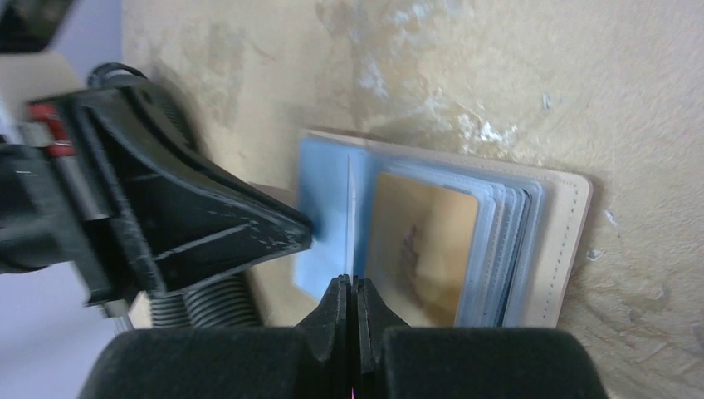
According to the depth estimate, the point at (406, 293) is 15 centimeters from the camera.
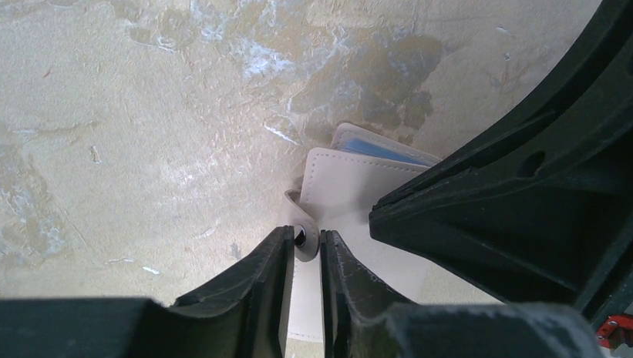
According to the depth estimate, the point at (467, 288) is 20 centimeters from the camera.
